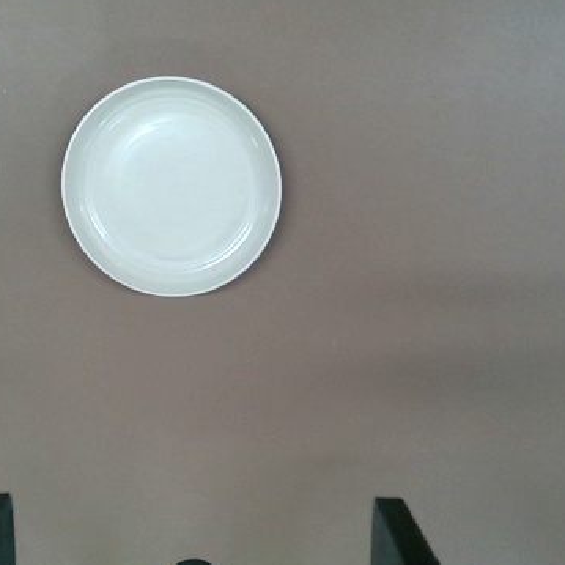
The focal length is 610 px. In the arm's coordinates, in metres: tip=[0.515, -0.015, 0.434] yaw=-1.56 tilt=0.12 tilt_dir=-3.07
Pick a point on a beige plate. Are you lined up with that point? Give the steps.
Beige plate: pixel (173, 186)
Going straight down, the gripper lands at: (219, 246)
Gap right in the picture ≈ -0.041 m
Gap up in the picture ≈ 0.057 m
Picture right, in the arm's axes = (cos(yaw), sin(yaw)) = (cos(-1.56), sin(-1.56)) = (0.011, -1.000)
Picture up, in the arm's axes = (-sin(yaw), cos(yaw)) = (1.000, 0.011)
Move = gap right * picture right + gap up * picture up = -0.041 * (0.011, -1.000) + 0.057 * (1.000, 0.011) = (0.057, 0.042) m
Target = tip + move = (0.515, -0.015) + (0.057, 0.042) = (0.572, 0.027) m
Length of the move = sqrt(0.057^2 + 0.042^2) = 0.071 m
Lined up (within 0.02 m)? 0.071 >= 0.02, so no
